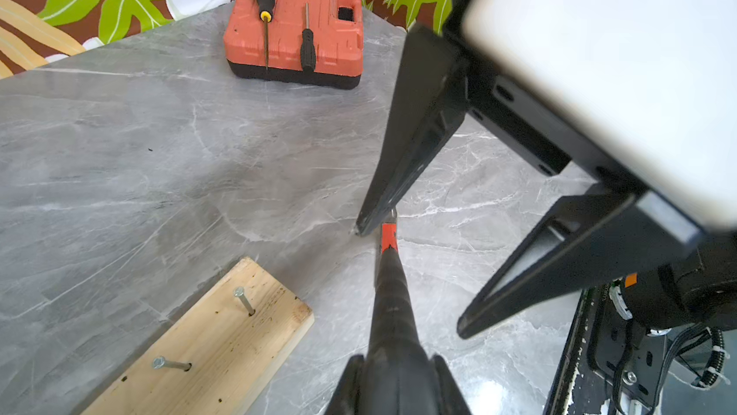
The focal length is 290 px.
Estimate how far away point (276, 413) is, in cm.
24.7
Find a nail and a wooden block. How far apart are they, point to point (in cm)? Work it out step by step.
Nail: at (240, 290), depth ≈ 23.4 cm
Wooden block: at (176, 409), depth ≈ 20.6 cm
Difference across the image ≈ 7.8 cm
Depth difference = 23.4 - 20.6 = 2.8 cm
Total distance = √(difference across the image² + depth difference²) = √(7.8² + 2.8²) = 8.3 cm
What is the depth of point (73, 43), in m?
0.417
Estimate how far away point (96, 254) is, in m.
0.283
